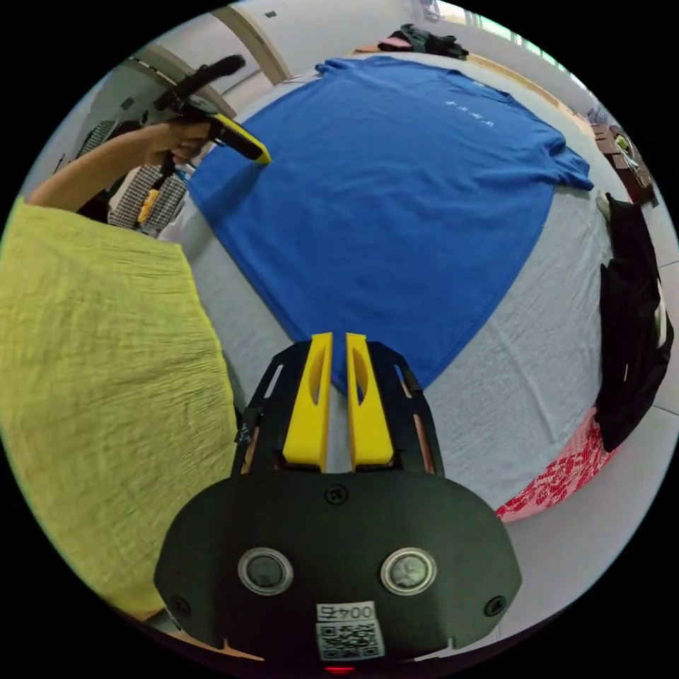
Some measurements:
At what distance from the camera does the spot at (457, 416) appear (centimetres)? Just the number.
18.4
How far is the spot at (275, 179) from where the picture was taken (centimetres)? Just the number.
22.6
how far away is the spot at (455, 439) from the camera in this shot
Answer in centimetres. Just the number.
18.4
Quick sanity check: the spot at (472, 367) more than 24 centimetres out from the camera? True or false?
false
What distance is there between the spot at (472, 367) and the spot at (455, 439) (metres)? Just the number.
0.084
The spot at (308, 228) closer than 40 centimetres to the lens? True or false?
true
